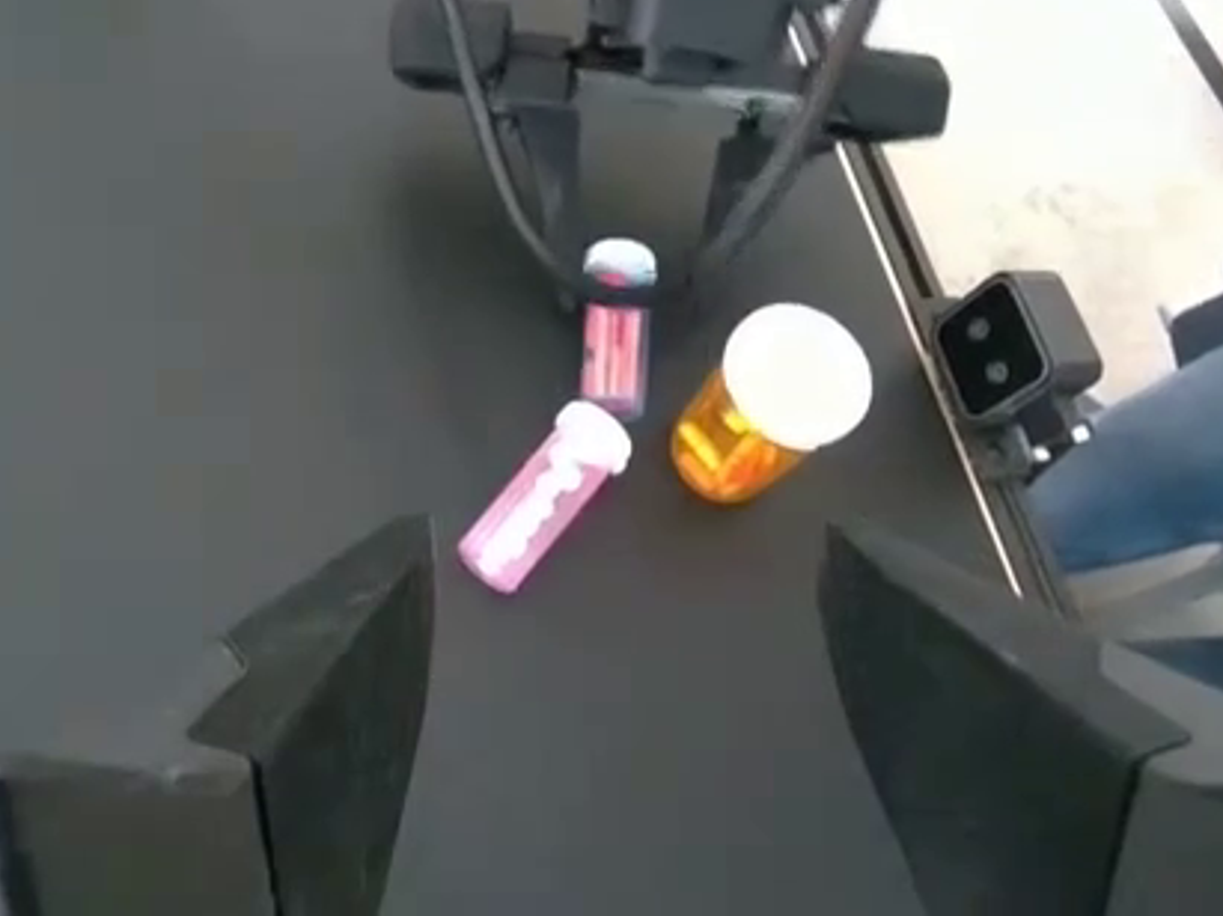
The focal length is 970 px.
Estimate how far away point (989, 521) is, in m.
0.360
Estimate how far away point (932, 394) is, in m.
0.380
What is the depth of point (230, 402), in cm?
31.1
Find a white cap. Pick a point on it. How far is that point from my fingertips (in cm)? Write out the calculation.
Where the fingertips would meet: at (633, 558), depth ~ 11.0 cm
White cap: at (795, 370), depth ~ 28.7 cm
Forward = object depth - fingertip depth = 28.7 - 11.0 = 17.7 cm
Right of the fingertips ~ 6.5 cm
Down from the fingertips ~ -2.5 cm
Straight-line distance = sqrt(forward**2 + right**2 + down**2) = sqrt(17.7**2 + 6.5**2 + (-2.5)**2) = 19.0 cm
